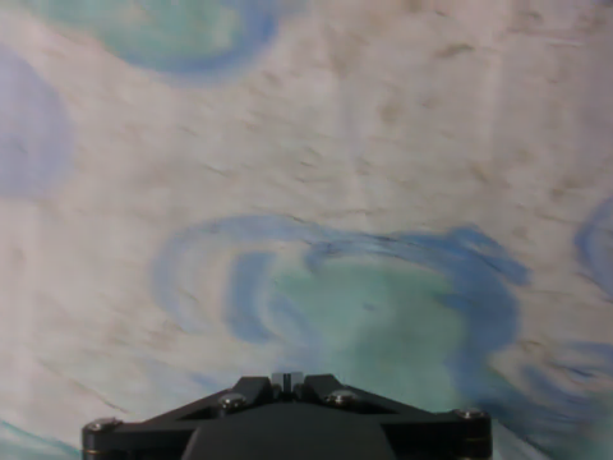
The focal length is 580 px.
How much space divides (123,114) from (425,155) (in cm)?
15.5

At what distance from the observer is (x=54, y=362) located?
1.018ft

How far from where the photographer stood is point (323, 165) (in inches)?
11.44

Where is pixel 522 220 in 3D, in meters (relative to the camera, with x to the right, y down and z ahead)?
(0.107, -0.005, 0.287)

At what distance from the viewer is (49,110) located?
0.296 meters

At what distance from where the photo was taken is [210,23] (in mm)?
286

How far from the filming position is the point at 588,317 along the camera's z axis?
0.290 meters

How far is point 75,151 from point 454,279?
0.671ft

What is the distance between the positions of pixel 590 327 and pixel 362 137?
148 millimetres

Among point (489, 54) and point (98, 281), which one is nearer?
point (489, 54)

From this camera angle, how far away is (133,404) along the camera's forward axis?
310mm

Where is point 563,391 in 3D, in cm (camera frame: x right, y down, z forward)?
(13.0, 8.1, 29.5)

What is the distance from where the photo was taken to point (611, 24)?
0.903 ft

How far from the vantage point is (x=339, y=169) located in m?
0.290

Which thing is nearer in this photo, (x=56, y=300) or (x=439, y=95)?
(x=439, y=95)

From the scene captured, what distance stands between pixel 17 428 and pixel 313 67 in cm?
25.0

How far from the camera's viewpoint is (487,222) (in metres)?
0.289

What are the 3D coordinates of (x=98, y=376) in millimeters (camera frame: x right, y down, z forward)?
(-111, 78, 309)

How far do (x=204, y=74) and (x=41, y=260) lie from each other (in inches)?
5.14

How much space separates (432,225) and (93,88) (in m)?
0.185
